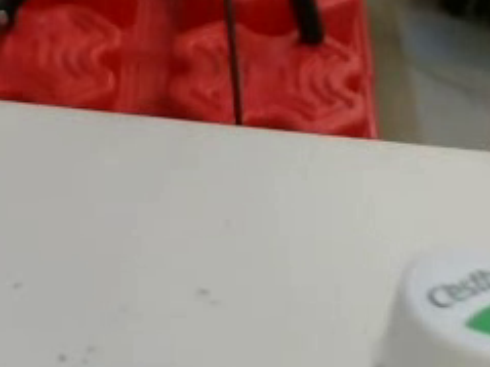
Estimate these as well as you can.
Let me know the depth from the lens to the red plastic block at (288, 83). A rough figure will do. around 73 centimeters
